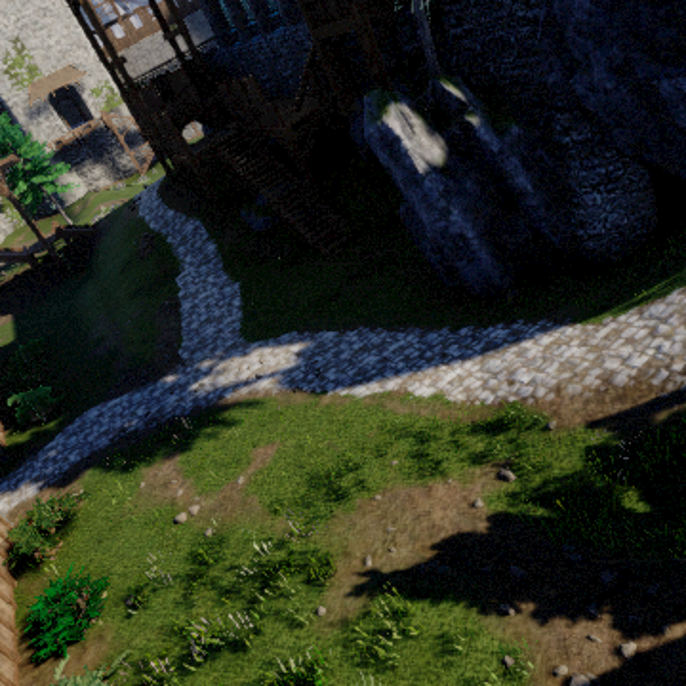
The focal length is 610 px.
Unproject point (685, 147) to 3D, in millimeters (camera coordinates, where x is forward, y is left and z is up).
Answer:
(14264, -7818, 4394)

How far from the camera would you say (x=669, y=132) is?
14190 millimetres

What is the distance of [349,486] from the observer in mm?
14525

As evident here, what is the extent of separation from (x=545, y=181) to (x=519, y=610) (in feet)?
40.1

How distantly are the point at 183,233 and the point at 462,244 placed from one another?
1795 cm

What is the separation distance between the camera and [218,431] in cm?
1888

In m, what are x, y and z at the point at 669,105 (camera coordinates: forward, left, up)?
(13.37, -6.97, 4.99)

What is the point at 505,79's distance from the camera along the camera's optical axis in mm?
18741

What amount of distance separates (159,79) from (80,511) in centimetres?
2626

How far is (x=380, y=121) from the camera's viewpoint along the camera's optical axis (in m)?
17.7

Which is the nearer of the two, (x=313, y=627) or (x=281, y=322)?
(x=313, y=627)

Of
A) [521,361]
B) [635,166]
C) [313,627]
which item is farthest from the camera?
[635,166]

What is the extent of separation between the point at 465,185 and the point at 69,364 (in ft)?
66.7

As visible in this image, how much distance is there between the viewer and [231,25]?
35224 mm

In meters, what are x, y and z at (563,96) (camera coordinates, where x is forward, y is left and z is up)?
(16.09, -5.65, 6.25)

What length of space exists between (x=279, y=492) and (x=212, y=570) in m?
2.49

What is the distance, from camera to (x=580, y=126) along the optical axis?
1652cm

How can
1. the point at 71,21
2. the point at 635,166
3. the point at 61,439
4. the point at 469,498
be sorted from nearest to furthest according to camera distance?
the point at 469,498, the point at 635,166, the point at 61,439, the point at 71,21

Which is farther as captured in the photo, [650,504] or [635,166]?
[635,166]

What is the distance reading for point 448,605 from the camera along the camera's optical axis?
10743 mm

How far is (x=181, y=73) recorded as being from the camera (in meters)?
32.8

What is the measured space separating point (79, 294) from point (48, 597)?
2547 cm
